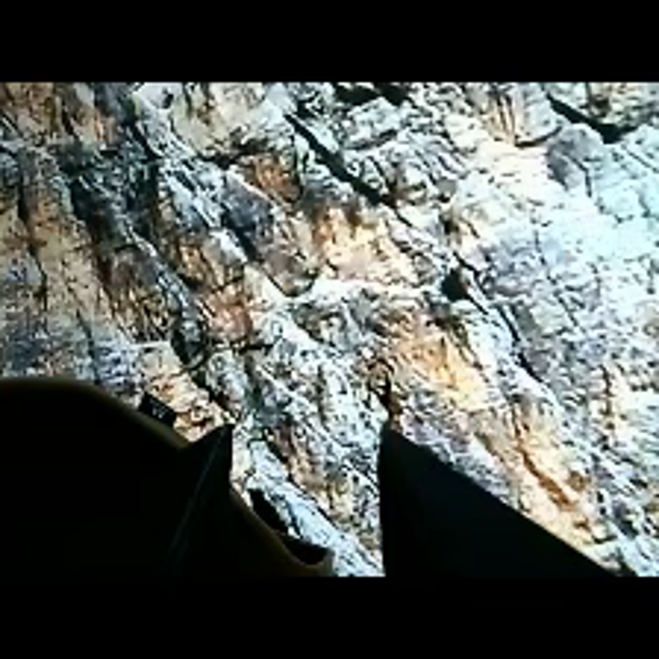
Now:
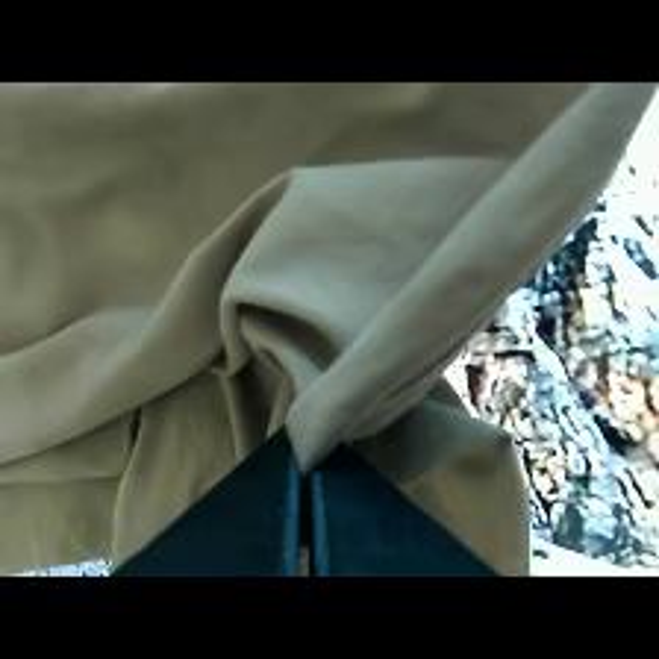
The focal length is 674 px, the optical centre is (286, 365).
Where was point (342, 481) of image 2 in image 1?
on the gripper
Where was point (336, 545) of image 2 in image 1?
on the gripper
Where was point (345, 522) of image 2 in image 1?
on the gripper
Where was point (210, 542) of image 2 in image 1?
on the gripper
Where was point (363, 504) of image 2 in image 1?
on the gripper
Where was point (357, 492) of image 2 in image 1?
on the gripper
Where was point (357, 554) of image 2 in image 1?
on the gripper
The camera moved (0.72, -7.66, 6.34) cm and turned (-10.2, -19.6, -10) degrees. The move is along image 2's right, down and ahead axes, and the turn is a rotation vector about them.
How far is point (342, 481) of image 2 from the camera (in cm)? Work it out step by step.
Same point in image 1: it moves with the camera, so can't triangulate
Estimated depth ≈ 13.0 cm
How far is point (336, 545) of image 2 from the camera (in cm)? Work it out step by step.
Same point in image 1: it moves with the camera, so can't triangulate
Estimated depth ≈ 11.0 cm
